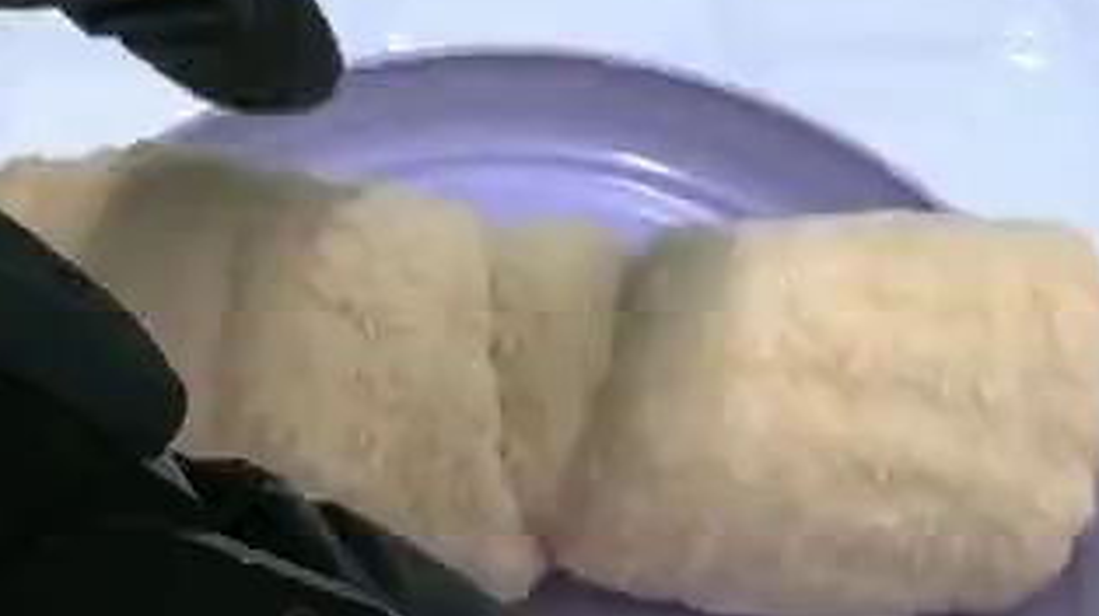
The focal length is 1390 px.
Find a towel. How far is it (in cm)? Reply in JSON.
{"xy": [726, 393], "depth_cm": 18.9}
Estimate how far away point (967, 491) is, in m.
0.186
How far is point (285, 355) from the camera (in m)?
0.195
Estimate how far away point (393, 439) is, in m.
0.195
